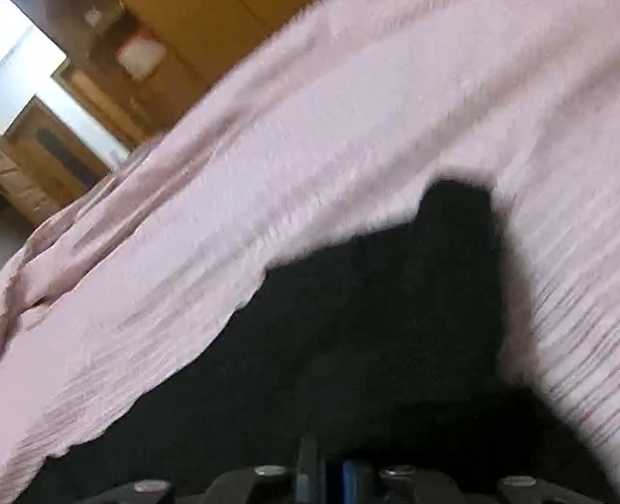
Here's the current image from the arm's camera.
In this photo, of the point at (382, 69) and the garment at (393, 331), the one closer to the camera is the garment at (393, 331).
The camera sees the point at (435, 143) at a depth of 31.8 centimeters.
Subtracting the depth of the point at (595, 7) from that of the point at (184, 99) gives 257.1 centimeters.
